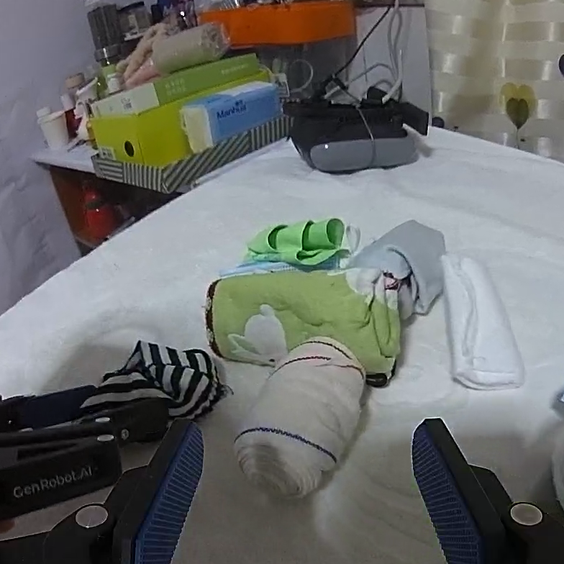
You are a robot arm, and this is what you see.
Would turning the camera to the left make the folded white cloth at (480, 324) drift toward the edge of the frame?
Answer: yes
To back away from the folded white cloth at (480, 324), should the gripper move toward the right or left side of the image?
Answer: left
